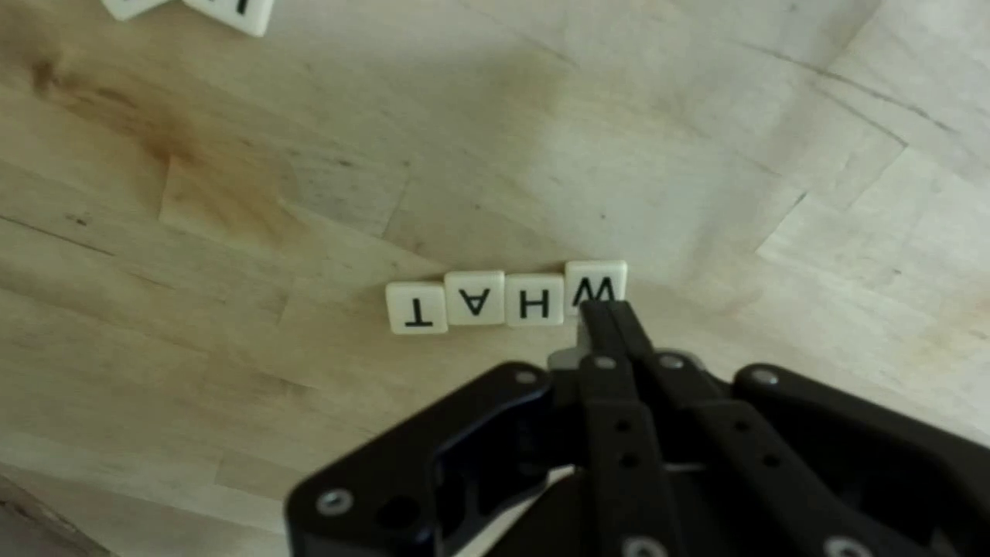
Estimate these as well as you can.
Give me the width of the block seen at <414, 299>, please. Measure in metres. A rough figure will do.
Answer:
Around 0.02m across.
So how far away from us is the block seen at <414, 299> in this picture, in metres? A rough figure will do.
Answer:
0.18m.
